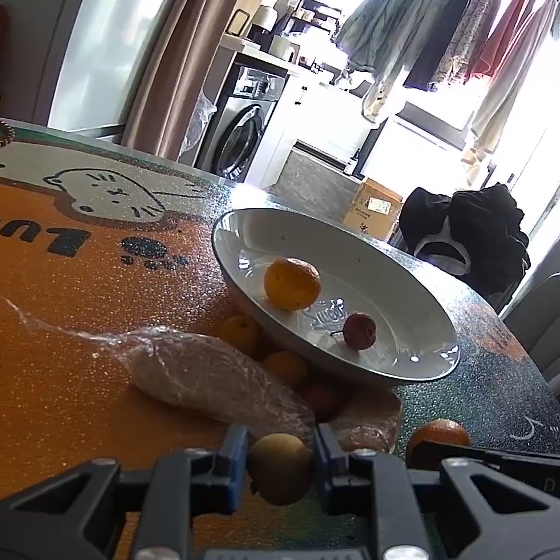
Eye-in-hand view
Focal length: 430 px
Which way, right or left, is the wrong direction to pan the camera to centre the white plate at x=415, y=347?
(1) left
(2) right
1
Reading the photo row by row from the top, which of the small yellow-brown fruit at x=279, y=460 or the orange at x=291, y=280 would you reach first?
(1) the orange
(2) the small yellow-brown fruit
1
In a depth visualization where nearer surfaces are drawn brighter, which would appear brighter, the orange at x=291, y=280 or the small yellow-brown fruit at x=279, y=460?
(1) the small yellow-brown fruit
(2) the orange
1
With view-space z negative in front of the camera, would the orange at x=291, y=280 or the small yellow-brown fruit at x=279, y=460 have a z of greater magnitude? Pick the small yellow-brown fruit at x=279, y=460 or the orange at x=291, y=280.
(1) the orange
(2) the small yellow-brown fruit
1
